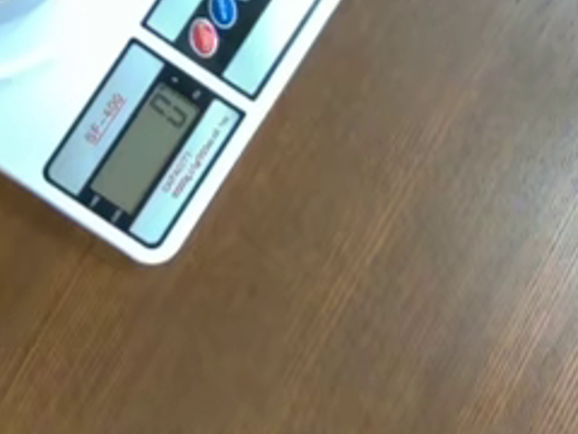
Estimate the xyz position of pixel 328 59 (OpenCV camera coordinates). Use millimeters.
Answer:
(15, -68, 349)

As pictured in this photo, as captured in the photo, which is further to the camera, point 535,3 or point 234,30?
point 535,3

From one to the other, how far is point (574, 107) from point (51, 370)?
248mm

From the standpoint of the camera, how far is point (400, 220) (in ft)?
1.131

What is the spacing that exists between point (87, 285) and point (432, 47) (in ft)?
0.590

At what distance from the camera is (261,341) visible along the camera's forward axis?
0.327 m

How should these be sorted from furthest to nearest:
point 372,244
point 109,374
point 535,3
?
point 535,3 > point 372,244 > point 109,374

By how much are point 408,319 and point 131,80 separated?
150mm

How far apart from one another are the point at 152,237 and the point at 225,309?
44mm

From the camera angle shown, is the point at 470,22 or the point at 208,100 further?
the point at 470,22

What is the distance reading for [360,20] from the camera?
35.4 cm

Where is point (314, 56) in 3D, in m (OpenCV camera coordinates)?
(0.009, -0.069, 0.348)

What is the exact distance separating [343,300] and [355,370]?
29 millimetres

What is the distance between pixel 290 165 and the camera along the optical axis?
0.339 meters

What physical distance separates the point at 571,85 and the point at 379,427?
0.552 feet

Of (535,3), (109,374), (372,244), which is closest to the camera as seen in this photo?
(109,374)

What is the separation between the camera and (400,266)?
0.342 metres

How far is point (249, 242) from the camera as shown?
33.2 centimetres

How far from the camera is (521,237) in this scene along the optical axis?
0.353 m

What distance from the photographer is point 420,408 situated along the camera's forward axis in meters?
0.335

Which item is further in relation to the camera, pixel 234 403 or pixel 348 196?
pixel 348 196

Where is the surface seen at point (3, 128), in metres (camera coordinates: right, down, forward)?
(-0.112, -0.035, 0.296)

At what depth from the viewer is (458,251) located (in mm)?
347
